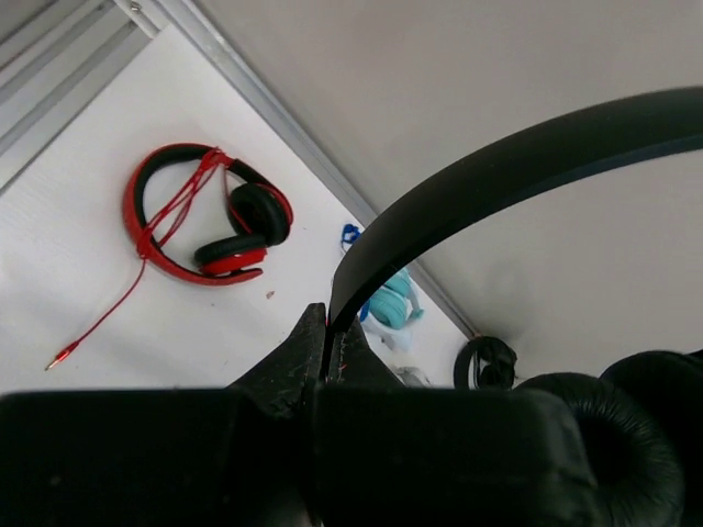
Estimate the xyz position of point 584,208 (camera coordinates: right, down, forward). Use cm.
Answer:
(31.4, -8.0, 57.7)

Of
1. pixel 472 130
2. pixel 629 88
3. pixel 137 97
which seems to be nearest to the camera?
pixel 629 88

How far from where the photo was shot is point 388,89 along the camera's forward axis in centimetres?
55.6

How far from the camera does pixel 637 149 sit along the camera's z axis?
0.082 meters

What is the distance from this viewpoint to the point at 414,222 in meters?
0.102

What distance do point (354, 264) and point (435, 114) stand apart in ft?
1.627

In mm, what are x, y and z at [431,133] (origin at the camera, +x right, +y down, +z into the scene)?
(108, -183, 587)

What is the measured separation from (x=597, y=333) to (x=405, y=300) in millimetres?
396

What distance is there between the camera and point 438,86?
0.518 metres

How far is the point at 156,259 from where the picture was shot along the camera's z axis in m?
0.472

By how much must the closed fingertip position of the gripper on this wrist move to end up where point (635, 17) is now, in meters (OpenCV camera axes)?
(0.255, -0.236, 0.224)

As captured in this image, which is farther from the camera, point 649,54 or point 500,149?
point 649,54

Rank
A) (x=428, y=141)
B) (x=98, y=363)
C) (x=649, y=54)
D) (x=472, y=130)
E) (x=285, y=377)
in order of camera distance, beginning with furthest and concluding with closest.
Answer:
(x=428, y=141) > (x=472, y=130) > (x=98, y=363) > (x=649, y=54) > (x=285, y=377)

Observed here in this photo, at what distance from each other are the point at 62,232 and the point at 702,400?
1.717 feet

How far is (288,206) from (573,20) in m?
0.364

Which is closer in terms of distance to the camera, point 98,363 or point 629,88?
point 629,88

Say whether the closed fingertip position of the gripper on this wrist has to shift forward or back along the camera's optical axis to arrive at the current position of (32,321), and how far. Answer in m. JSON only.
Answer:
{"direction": "forward", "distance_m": 0.274}

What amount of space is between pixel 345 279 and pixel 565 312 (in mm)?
808

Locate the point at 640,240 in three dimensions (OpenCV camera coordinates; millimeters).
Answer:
(394, -36, 582)

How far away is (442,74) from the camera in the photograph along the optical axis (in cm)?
50.3

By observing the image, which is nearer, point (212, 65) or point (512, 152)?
point (512, 152)

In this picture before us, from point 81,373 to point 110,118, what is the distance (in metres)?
0.282

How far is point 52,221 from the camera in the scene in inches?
17.24

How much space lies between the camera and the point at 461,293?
922 mm

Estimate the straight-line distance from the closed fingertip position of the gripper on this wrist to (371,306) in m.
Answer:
0.559

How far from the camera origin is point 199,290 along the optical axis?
54.8cm

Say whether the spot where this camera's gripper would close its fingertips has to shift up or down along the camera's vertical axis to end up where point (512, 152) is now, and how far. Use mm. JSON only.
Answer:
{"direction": "up", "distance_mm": 42}
